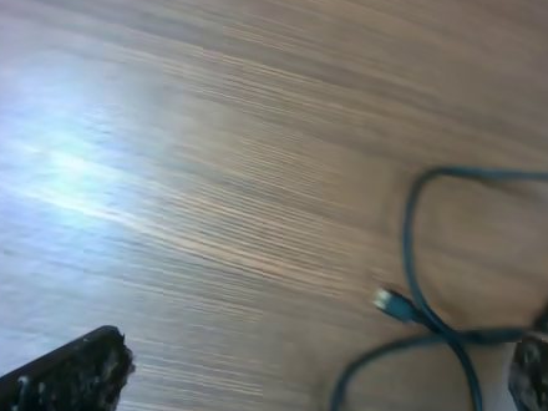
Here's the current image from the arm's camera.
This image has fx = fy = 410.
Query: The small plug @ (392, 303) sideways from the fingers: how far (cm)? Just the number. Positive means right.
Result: +4.8
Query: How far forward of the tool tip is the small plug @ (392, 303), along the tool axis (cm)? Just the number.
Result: 14.7
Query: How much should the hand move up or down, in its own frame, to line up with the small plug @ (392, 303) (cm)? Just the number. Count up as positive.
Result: -10.5
